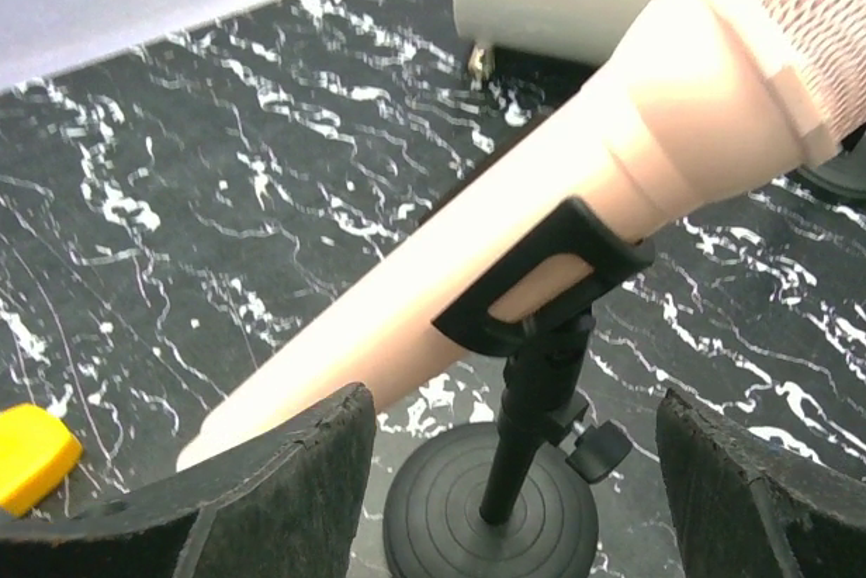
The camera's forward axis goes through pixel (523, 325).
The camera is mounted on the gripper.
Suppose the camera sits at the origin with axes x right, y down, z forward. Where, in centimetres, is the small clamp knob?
(2.7, 4.0, 20.4)

